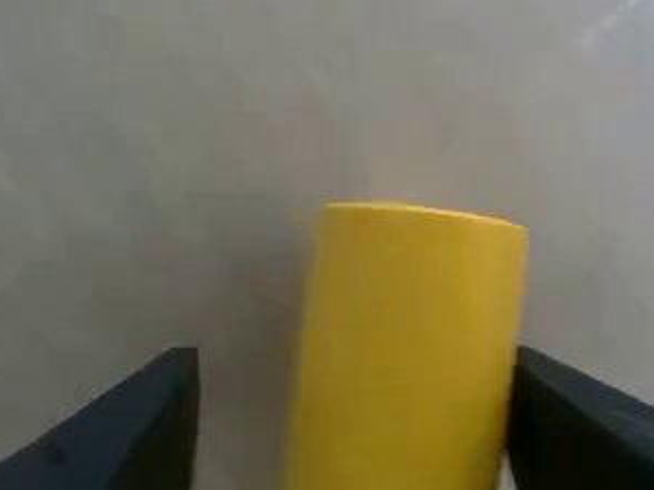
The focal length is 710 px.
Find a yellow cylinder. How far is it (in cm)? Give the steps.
Position in the image: (416, 283)
Opposite edges: (292, 425), (500, 453)
Span in the image = √((500 - 292)² + (453 - 425)²) = 210 px
True span ≈ 2.8 cm
Distance = focal length · true span / span in the image = 710 · 2.8 / 210 = 9.5 cm
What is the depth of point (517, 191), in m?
0.122
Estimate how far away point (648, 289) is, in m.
0.125
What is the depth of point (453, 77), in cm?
12.1
